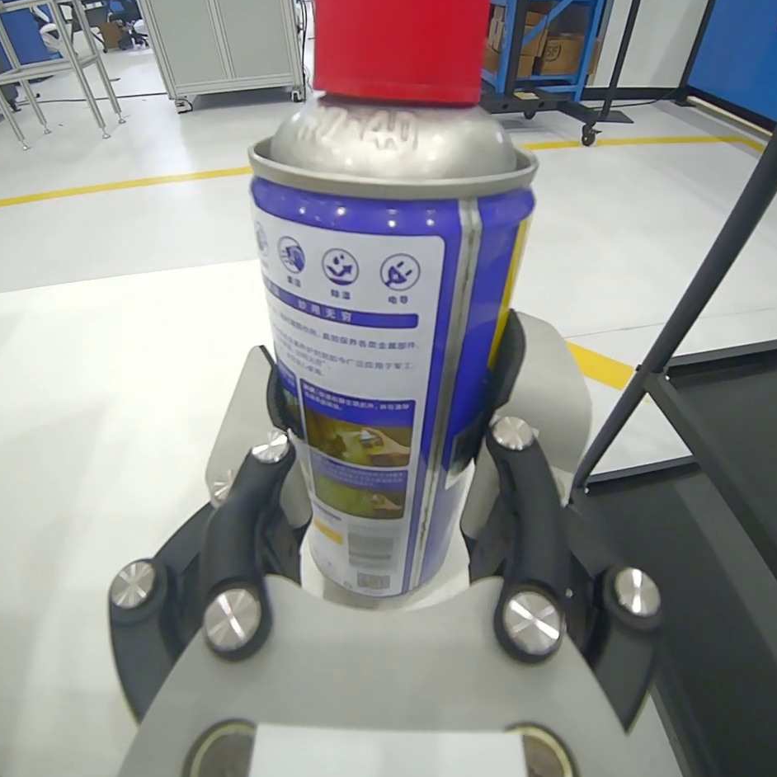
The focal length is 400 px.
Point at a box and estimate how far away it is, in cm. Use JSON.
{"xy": [561, 58], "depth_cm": 240.2}
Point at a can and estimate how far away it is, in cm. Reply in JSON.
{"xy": [392, 218], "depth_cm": 6.7}
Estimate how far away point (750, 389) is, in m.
0.467
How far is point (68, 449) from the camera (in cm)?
20.8
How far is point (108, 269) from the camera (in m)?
1.474
